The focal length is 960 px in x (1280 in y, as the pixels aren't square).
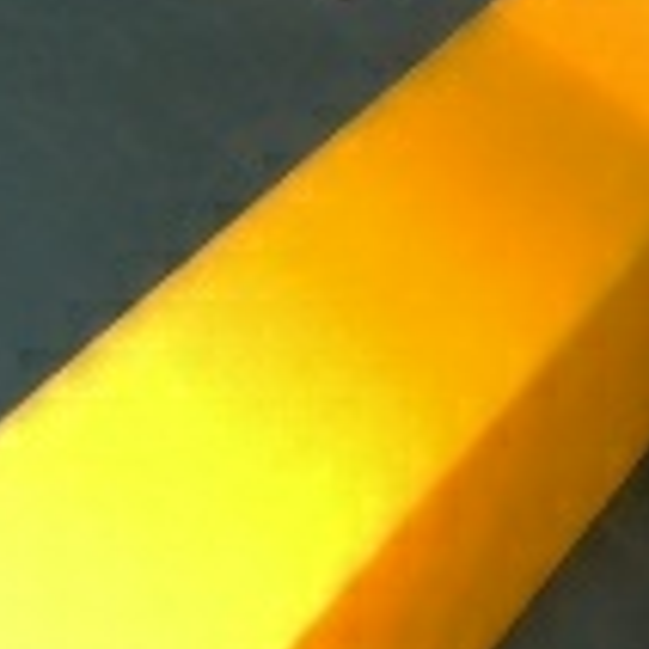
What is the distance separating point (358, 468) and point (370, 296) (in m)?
0.017

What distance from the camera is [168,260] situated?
167 millimetres

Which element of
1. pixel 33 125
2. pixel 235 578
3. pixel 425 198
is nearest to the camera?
pixel 235 578

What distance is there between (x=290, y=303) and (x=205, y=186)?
0.236ft

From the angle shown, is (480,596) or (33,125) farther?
(33,125)

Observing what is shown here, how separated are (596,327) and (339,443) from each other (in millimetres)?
30

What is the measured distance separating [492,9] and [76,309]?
0.257ft

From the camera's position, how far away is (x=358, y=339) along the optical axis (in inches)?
4.06

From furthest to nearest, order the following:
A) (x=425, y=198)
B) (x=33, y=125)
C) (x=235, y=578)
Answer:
(x=33, y=125), (x=425, y=198), (x=235, y=578)

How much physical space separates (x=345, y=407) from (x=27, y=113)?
0.378 ft

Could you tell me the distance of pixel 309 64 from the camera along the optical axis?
0.616ft

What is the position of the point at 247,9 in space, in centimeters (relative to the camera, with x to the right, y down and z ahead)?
(-1.5, -4.8, 19.9)

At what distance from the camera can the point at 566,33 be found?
124mm

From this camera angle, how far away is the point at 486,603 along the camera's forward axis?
113 millimetres

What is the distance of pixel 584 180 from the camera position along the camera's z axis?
4.32 inches

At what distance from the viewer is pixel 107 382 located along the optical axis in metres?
0.105

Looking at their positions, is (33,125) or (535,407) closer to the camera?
(535,407)

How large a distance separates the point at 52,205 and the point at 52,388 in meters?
0.077

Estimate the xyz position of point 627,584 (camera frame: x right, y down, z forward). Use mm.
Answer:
(40, 26, 123)

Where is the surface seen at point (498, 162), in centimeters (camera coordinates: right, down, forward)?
(2.1, -1.5, 11.3)

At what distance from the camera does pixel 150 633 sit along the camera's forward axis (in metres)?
0.090

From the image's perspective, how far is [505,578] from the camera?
0.375 ft

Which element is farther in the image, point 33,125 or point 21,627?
point 33,125
